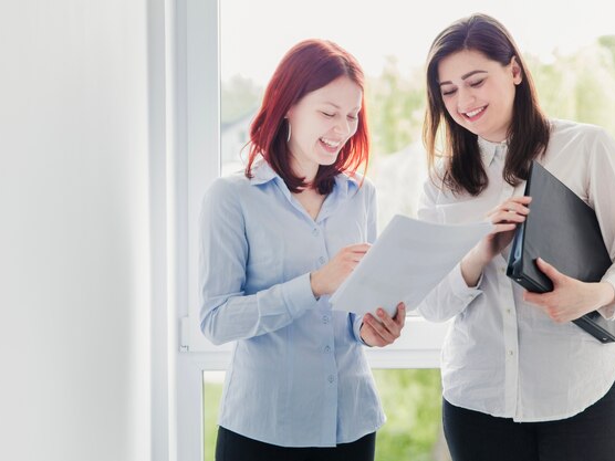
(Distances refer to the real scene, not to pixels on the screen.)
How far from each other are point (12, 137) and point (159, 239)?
1058 mm

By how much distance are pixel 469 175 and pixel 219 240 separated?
552 millimetres

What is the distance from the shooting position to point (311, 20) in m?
2.09

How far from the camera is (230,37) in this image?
2090 millimetres

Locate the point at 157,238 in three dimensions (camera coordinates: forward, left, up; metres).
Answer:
(1.86, 0.38, -0.02)

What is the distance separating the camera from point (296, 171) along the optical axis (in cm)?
154

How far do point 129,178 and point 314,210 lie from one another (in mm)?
390

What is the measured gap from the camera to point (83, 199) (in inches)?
44.2

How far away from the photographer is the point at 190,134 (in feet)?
6.73

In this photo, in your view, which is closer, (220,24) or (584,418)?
(584,418)

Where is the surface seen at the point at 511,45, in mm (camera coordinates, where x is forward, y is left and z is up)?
(1530, -428, 388)

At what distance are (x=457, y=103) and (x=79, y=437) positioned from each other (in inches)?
38.5

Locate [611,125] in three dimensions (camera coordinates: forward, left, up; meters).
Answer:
(2.11, -0.88, 0.31)

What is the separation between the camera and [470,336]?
5.01ft

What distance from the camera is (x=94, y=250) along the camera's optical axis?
3.92 feet

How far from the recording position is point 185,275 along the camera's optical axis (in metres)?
2.07

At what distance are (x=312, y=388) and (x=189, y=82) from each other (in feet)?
3.26

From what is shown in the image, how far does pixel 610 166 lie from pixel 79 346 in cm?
104

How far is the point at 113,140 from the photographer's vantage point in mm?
1358

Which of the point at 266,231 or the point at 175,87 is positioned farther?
the point at 175,87

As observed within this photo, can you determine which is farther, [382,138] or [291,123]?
[382,138]
